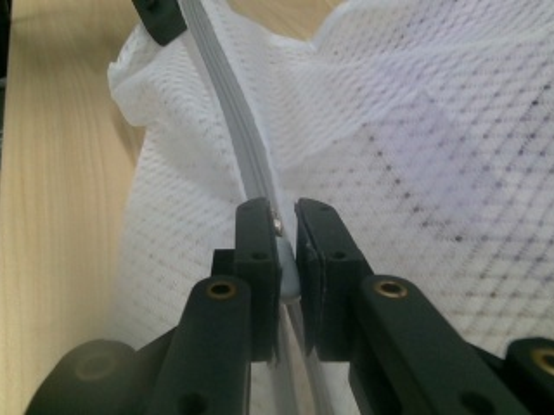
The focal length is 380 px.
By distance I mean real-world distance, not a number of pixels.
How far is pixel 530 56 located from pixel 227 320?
0.543ft

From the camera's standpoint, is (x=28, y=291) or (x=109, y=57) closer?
(x=28, y=291)

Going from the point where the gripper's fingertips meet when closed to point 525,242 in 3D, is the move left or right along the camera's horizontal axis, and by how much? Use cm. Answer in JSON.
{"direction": "right", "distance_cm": 8.9}

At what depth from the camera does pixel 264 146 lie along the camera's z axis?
141 millimetres

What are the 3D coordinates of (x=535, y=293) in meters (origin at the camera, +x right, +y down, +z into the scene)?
(0.083, 0.028, 0.127)

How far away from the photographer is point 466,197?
15.6cm

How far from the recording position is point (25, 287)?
0.173m

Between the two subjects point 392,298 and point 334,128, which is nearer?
point 392,298

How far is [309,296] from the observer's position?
3.27 inches

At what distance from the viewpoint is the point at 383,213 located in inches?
6.75

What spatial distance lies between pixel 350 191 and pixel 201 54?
3.87 inches

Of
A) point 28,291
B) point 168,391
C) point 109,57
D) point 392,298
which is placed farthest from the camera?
point 109,57

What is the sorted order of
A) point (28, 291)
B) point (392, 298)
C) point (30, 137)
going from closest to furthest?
point (392, 298), point (28, 291), point (30, 137)

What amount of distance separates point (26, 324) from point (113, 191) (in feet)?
0.261

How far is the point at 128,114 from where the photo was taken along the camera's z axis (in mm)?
217

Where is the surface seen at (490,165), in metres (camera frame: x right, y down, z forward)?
(0.084, -0.017, 0.155)

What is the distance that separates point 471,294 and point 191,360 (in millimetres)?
116

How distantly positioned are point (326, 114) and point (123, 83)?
0.120 metres

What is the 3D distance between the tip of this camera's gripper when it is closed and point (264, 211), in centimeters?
1.7

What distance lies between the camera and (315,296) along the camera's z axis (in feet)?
0.257

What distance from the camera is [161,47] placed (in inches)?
8.29

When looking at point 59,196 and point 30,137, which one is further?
point 30,137

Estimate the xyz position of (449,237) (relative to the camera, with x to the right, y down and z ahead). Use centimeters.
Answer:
(6.9, 1.2, 15.6)

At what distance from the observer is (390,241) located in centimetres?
16.6

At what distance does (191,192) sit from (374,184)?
84 millimetres

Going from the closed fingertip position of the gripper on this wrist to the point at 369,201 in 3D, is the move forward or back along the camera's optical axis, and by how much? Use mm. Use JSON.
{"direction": "forward", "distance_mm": 63}

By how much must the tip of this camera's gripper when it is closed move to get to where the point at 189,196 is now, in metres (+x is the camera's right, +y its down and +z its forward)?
(-0.040, -0.011, 0.056)
